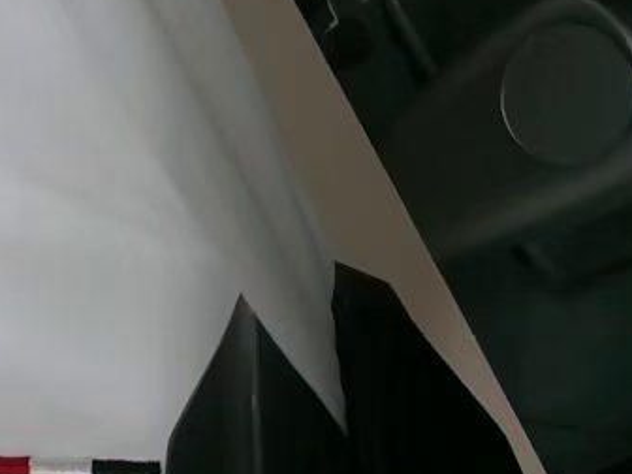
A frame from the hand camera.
the spot at column 523, row 194 z distance from camera (inches)	13.8
direct distance the spot at column 281, row 397–the spot at column 608, row 134 (inches)	11.1
distance from the spot at column 523, row 194 to the spot at column 614, row 47 (inches)	2.9
the spot at column 608, row 134/the spot at column 311, row 422 farther from lens	spot at column 608, row 134
camera depth of the spot at column 614, row 47 (inches)	12.2
farther from lens, the spot at column 497, row 145 or the spot at column 335, row 140	spot at column 497, row 145
range to the spot at column 281, row 397 (inches)	2.6
